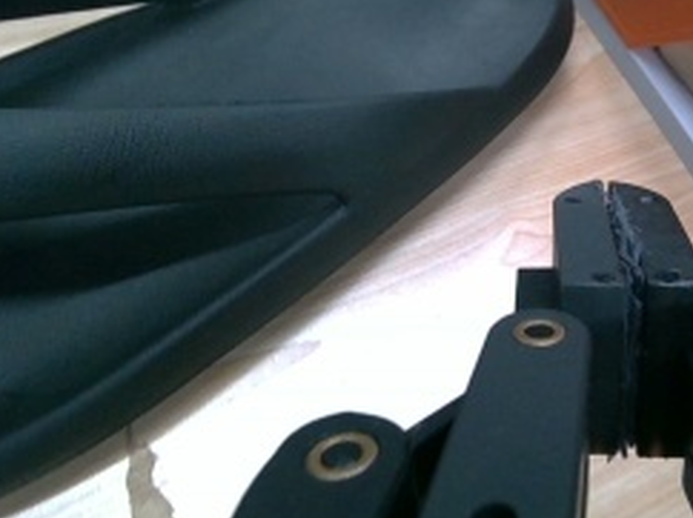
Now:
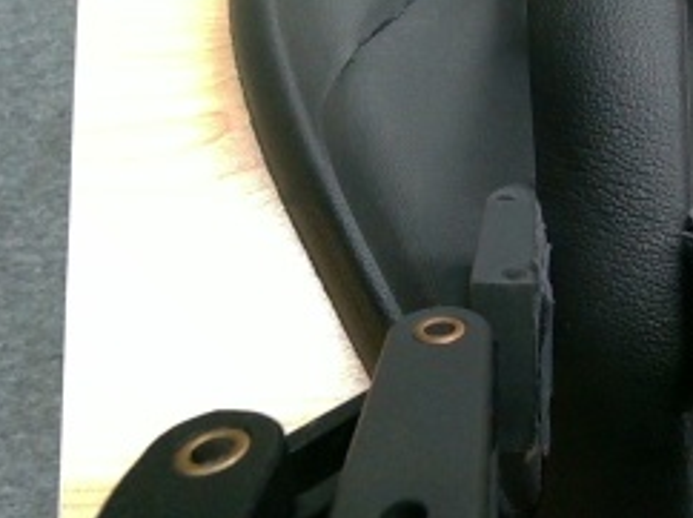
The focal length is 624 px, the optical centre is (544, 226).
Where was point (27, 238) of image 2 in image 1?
out of view
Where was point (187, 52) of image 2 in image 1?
out of view
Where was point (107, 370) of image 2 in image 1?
out of view
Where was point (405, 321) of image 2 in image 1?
on the gripper
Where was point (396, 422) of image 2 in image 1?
on the gripper
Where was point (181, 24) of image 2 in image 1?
out of view
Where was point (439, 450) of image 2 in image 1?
on the gripper
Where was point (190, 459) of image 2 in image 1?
on the gripper
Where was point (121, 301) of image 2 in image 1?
out of view
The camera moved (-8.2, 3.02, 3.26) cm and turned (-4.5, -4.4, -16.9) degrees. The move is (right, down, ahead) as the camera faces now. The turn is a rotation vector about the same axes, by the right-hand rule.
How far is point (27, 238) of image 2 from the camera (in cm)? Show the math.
Same point in image 1: out of view, so can't triangulate
Depth by eye ~ 69.9 cm
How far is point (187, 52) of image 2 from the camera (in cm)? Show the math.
Same point in image 1: out of view, so can't triangulate
Depth by eye ~ 13.9 cm
